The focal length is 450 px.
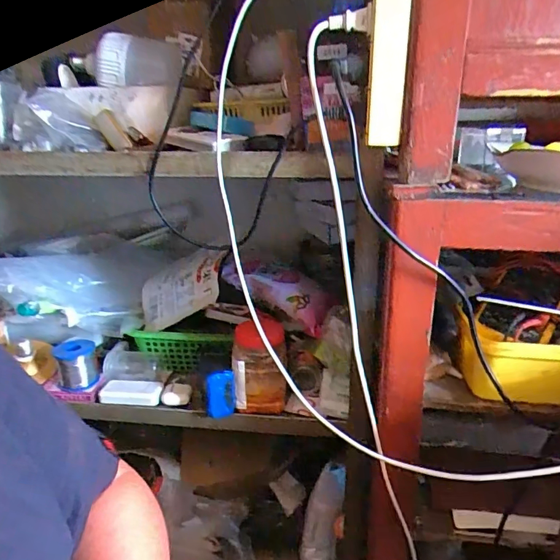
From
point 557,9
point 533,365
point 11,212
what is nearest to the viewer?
point 557,9

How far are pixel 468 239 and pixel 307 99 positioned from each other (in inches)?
11.22

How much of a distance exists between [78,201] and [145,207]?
0.20 metres

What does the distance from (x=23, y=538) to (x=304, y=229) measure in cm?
75.7

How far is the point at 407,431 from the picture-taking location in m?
0.54

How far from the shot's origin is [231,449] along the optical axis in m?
0.87

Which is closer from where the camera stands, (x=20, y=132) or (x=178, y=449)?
(x=20, y=132)

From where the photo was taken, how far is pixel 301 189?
852 mm

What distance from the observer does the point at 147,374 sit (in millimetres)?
761

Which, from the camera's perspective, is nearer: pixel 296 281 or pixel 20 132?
pixel 20 132

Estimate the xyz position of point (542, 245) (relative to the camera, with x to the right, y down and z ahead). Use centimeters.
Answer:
(25.6, -3.4, 44.2)

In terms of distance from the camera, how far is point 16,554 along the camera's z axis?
8.70 inches

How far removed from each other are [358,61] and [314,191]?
40.6cm

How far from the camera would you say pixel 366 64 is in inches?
17.47

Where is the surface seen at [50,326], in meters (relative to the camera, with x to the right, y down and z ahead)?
(-0.400, 0.082, 0.790)

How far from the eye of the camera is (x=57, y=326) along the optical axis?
79.6cm

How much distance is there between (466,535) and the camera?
62.9 cm

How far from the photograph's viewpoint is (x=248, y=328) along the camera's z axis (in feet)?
2.15

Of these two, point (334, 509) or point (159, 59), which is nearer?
point (159, 59)

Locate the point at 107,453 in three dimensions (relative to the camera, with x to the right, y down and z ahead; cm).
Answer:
(-14.4, 14.5, 37.8)

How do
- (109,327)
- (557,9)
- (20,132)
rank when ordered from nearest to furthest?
(557,9), (20,132), (109,327)

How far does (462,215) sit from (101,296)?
0.61 meters

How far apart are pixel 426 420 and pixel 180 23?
735 millimetres
